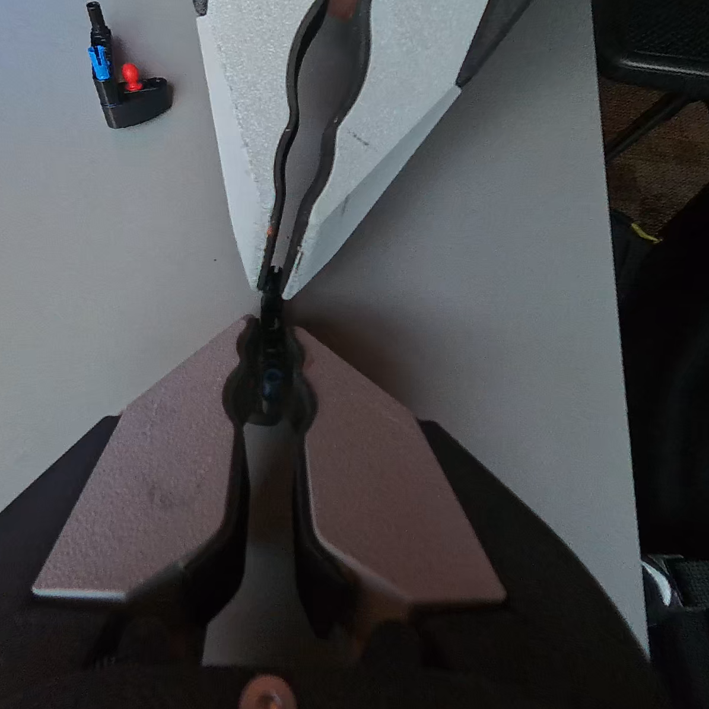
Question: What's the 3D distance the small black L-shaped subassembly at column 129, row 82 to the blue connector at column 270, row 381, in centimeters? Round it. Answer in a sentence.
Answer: From the small black L-shaped subassembly at column 129, row 82 to the blue connector at column 270, row 381 it is 12 centimeters.

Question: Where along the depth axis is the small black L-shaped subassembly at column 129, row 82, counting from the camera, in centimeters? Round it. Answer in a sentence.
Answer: Relative to the camera, the small black L-shaped subassembly at column 129, row 82 sits at a depth of 16 centimeters.

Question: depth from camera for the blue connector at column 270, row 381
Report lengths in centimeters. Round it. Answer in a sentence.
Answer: The z-distance from the camera to the blue connector at column 270, row 381 is 13 centimeters.

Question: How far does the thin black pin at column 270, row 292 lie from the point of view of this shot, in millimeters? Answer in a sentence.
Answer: In camera coordinates, the thin black pin at column 270, row 292 has a depth of 139 millimeters.

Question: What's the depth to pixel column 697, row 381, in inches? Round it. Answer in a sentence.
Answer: Pixel column 697, row 381 appears at a camera distance of 9 inches.

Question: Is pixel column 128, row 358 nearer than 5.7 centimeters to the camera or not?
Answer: no

